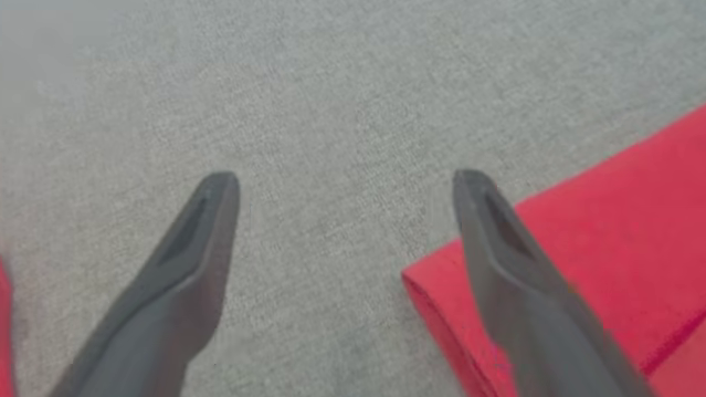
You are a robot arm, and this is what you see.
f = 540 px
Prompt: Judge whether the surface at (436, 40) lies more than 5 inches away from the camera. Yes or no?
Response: Yes.

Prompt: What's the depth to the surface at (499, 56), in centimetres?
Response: 22.6 centimetres.

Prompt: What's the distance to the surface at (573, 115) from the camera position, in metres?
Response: 0.206 metres.

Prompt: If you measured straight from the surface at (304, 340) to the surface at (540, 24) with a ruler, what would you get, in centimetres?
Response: 16.1 centimetres.

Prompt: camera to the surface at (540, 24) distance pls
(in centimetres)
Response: 23.0 centimetres.

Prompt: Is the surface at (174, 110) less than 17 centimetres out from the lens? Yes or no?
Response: No.

